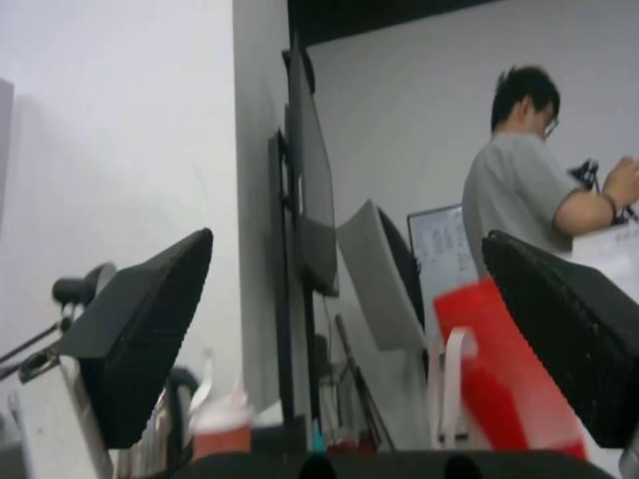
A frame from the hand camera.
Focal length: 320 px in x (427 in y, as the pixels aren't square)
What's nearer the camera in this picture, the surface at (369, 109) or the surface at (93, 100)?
The surface at (93, 100).

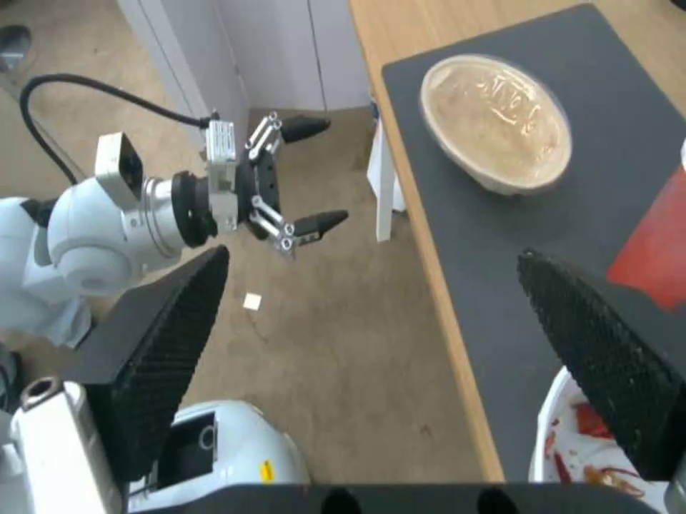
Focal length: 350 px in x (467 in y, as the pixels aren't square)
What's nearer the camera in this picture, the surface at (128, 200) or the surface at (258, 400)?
The surface at (128, 200).

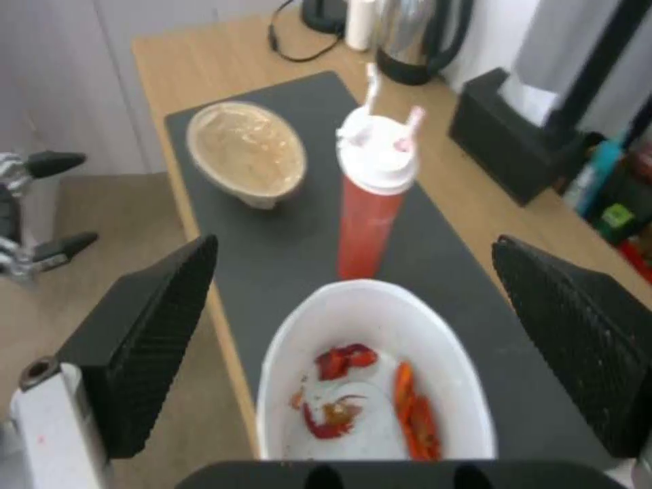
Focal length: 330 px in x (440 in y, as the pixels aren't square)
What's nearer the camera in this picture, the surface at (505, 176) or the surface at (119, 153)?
The surface at (505, 176).

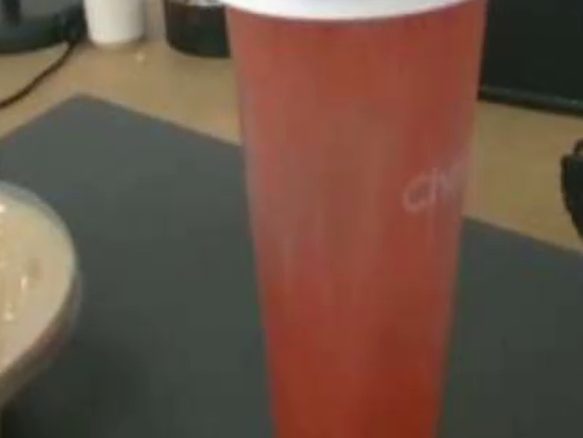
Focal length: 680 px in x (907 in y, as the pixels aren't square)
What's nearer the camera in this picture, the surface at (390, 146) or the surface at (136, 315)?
The surface at (390, 146).

